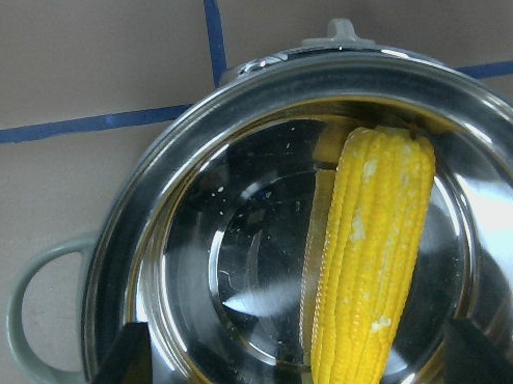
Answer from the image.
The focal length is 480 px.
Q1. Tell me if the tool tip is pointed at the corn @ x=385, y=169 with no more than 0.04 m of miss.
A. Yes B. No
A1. B

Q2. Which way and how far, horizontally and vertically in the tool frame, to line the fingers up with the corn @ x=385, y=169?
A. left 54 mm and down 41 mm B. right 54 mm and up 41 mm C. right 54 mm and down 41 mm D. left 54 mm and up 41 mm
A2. B

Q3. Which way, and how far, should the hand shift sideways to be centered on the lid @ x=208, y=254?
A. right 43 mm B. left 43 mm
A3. B

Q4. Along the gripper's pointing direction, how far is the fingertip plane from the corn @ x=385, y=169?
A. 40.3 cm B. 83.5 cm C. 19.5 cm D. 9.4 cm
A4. D

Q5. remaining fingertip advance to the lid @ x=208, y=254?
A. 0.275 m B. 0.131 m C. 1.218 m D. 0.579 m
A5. B

